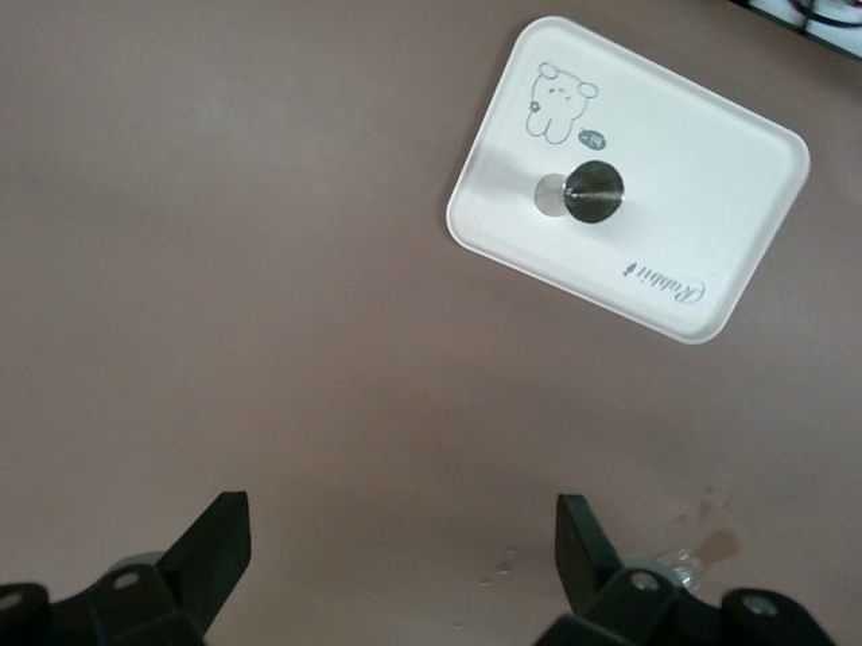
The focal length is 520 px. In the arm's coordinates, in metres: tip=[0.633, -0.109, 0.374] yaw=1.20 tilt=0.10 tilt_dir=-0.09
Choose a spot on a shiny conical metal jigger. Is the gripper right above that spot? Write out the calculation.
Shiny conical metal jigger: pixel (587, 194)
Going straight down, the gripper lands at: (414, 322)
Error right in the image ≈ 0.138 m
Error up in the image ≈ 0.117 m
Image right, in the arm's axes = (cos(yaw), sin(yaw)) = (cos(1.20), sin(1.20)) = (0.362, 0.932)
Image up, in the arm's axes = (-sin(yaw), cos(yaw)) = (-0.932, 0.362)
Move = error right × image right + error up × image up = 0.138 × (0.362, 0.932) + 0.117 × (-0.932, 0.362) = (-0.059, 0.171) m
Target = tip + move = (0.633, -0.109) + (-0.059, 0.171) = (0.574, 0.062) m
Distance to move = √((-0.059)² + 0.171²) = 0.181 m
Lined up (within 0.02 m)? 0.181 ≥ 0.02, so no
